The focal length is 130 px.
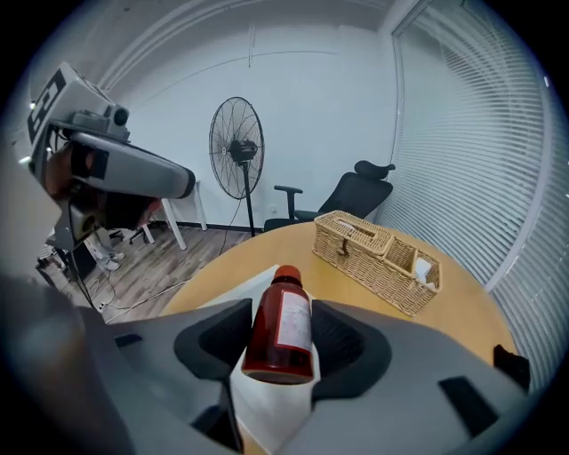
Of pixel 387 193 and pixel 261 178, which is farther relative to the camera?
pixel 261 178

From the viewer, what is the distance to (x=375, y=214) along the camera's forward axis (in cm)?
114.8

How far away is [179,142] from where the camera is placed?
4.176 ft

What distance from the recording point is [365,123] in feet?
2.891

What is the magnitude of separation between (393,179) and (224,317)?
1.309 m

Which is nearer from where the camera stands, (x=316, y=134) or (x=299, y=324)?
(x=299, y=324)

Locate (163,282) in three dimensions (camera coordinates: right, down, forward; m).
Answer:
(-1.309, 0.557, 1.105)

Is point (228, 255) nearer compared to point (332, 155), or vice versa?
point (228, 255)

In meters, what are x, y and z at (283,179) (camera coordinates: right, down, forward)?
(-0.014, -0.536, 1.347)

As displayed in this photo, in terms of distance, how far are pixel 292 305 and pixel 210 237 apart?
201.1 cm

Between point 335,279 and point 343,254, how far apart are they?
0.060 m

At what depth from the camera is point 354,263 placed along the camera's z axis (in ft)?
0.877

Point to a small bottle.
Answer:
(274, 353)

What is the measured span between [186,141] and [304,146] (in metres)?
1.437

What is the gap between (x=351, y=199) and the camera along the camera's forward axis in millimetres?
900

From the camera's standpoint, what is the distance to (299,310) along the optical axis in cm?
8.4

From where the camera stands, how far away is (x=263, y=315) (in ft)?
0.270

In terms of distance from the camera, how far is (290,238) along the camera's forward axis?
0.425 meters
